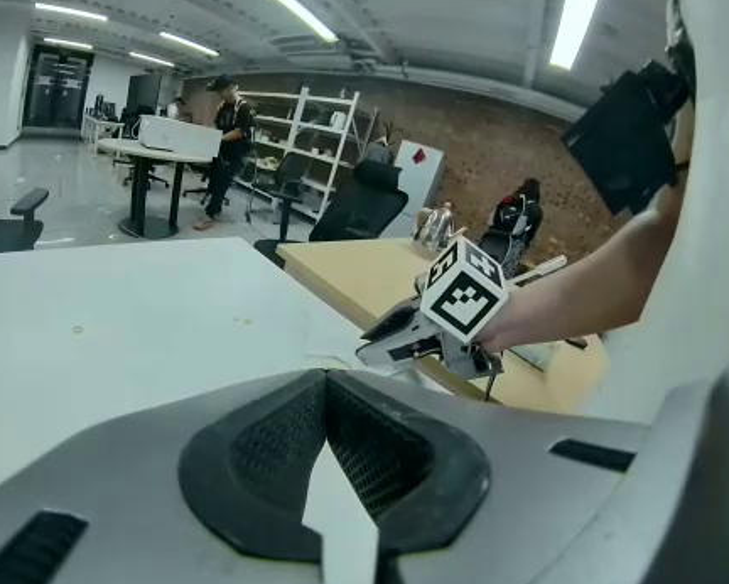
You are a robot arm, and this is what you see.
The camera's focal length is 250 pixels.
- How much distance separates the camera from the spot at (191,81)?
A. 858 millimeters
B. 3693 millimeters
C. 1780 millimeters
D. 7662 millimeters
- B.
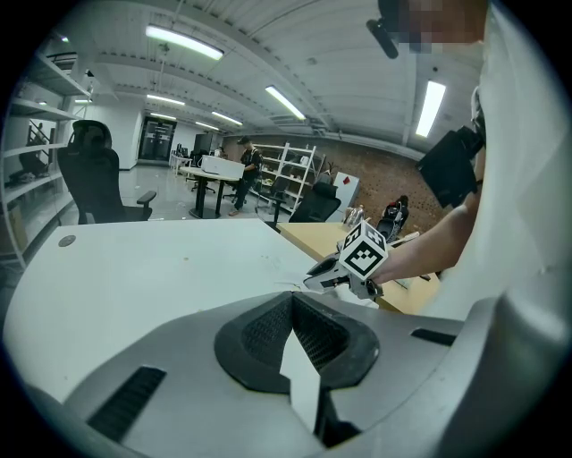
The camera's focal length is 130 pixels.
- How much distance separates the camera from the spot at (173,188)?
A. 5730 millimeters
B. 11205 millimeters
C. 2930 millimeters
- C.
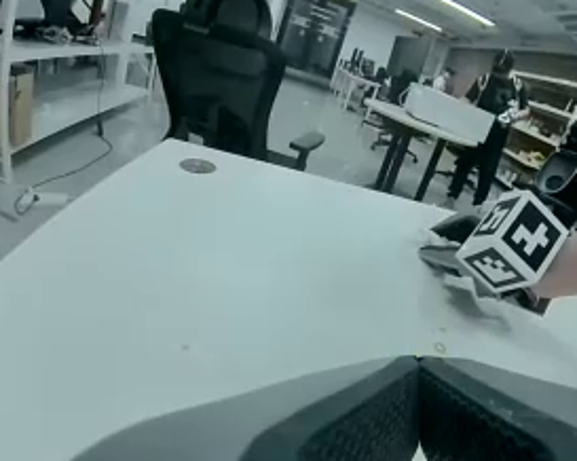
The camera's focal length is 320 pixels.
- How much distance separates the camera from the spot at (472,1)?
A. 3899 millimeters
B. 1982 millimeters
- A.
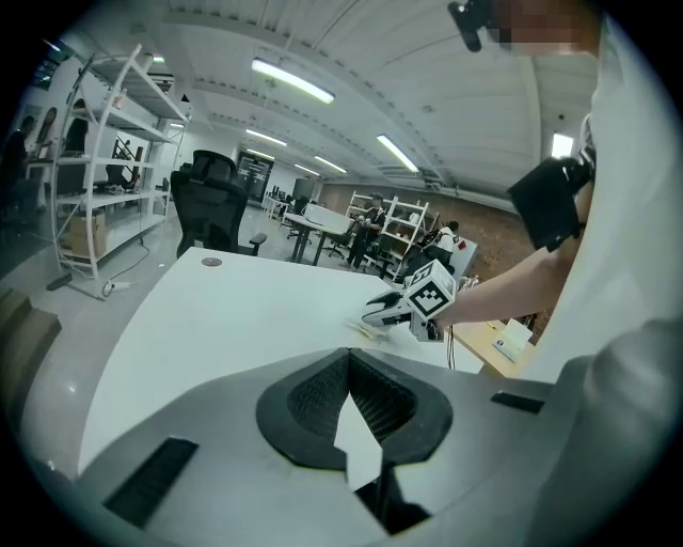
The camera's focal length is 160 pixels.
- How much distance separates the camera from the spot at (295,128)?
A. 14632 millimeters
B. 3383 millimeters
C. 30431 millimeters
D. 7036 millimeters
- B.
